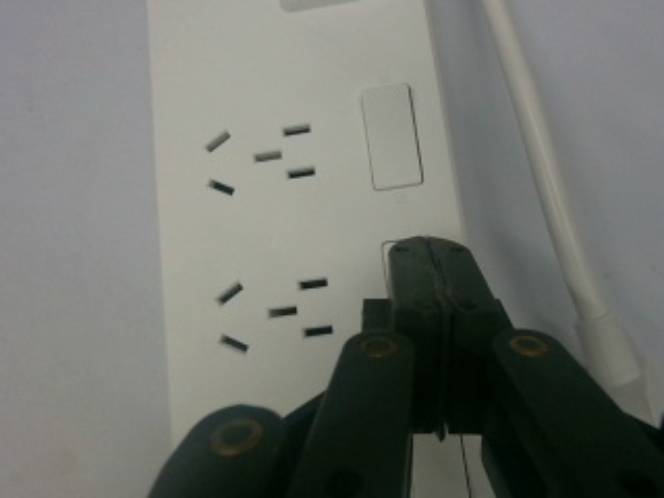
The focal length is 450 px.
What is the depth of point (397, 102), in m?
0.126
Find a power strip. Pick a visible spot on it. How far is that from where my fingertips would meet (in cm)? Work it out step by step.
Where the fingertips would meet: pixel (420, 274), depth ≈ 11.2 cm
Power strip: pixel (303, 169), depth ≈ 12.6 cm
Forward = object depth − fingertip depth = 12.6 − 11.2 = 1.4 cm
Right of the fingertips ≈ -3.1 cm
Down from the fingertips ≈ -2.9 cm
Total distance = √(forward² + right² + down²) = √(1.4² + (-3.1)² + (-2.9)²) = 4.5 cm
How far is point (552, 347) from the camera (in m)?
0.071
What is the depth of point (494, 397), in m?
0.072
